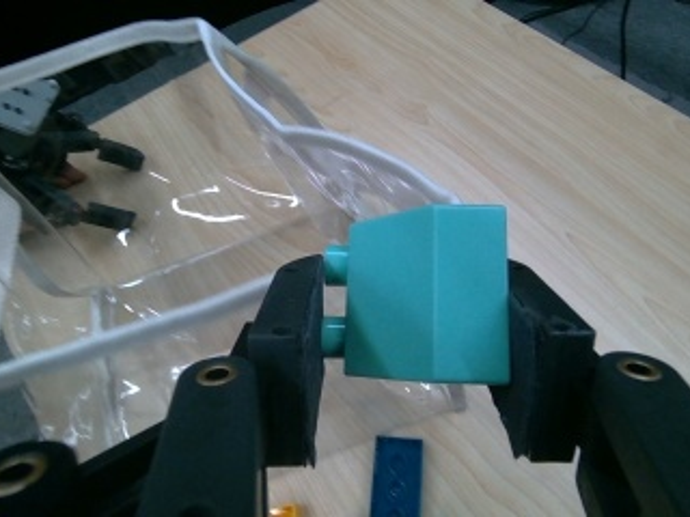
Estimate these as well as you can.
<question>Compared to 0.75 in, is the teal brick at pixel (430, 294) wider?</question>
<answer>yes</answer>
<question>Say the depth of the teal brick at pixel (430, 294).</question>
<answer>The z-distance from the camera to the teal brick at pixel (430, 294) is 0.086 m.</answer>
